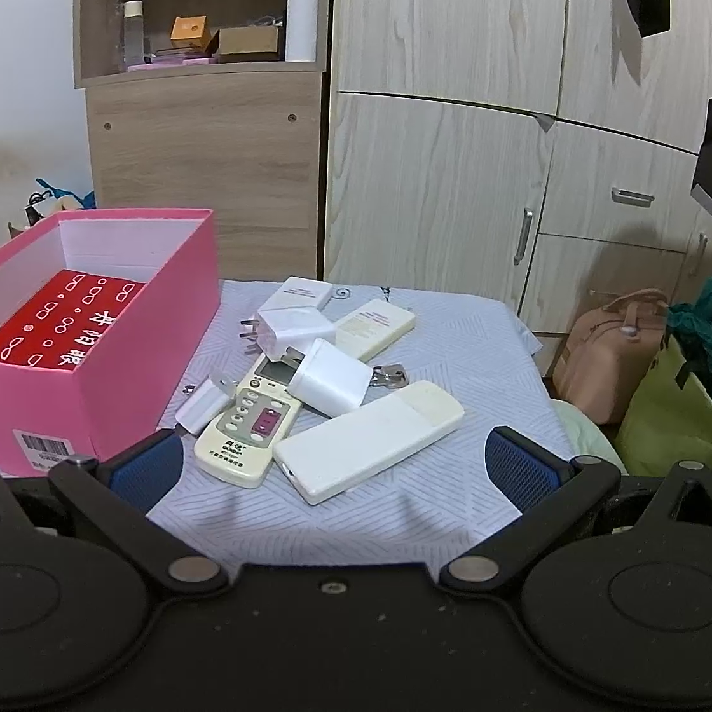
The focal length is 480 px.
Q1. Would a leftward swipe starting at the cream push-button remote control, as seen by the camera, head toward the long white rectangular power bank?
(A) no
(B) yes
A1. A

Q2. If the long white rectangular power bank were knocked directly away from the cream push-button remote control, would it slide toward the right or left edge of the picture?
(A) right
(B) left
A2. A

